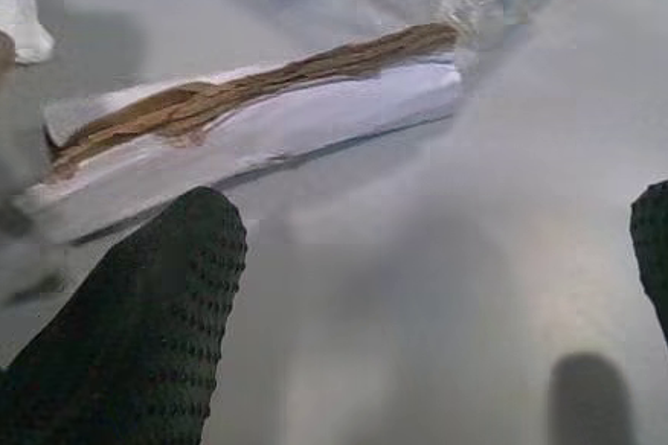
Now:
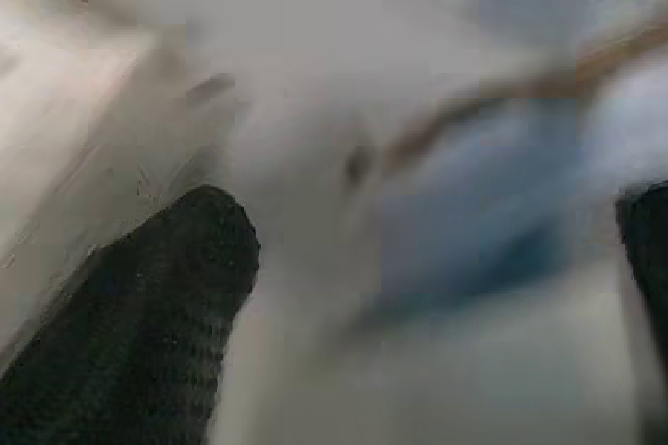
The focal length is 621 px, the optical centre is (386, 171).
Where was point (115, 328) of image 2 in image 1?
on the gripper
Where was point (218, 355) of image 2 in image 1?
on the gripper
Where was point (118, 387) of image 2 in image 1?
on the gripper
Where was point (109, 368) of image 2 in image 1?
on the gripper
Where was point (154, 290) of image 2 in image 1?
on the gripper
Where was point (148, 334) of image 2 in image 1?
on the gripper
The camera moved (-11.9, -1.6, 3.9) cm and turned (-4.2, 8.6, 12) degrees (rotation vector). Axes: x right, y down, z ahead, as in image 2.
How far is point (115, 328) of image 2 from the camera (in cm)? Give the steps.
Same point in image 1: it moves with the camera, so can't triangulate
Depth ≈ 6.3 cm
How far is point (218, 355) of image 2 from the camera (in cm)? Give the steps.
Same point in image 1: it moves with the camera, so can't triangulate
Depth ≈ 8.6 cm
